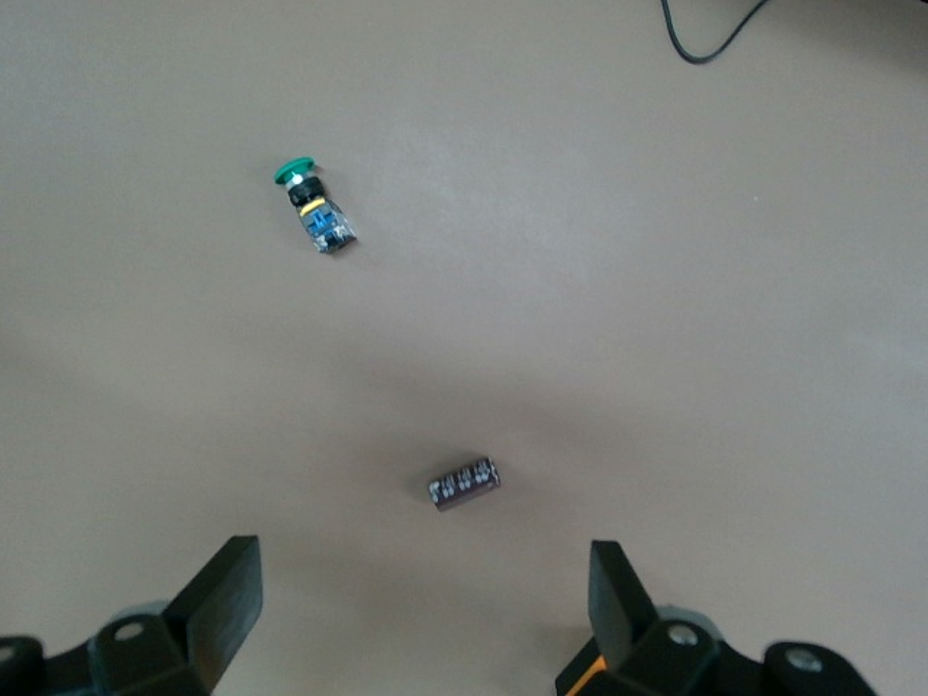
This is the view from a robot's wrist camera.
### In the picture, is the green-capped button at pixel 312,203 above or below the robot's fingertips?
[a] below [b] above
b

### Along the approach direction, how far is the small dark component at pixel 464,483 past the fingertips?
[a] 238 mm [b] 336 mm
b

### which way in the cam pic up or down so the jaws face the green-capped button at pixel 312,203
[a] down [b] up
b

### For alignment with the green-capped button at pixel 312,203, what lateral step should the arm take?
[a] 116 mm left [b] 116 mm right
a

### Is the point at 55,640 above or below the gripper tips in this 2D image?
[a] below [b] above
a

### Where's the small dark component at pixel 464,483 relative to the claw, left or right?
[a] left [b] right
b

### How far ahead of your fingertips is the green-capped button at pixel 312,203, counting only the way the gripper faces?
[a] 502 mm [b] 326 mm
b

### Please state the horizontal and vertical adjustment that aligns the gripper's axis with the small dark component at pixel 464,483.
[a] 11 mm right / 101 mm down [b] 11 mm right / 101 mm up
a

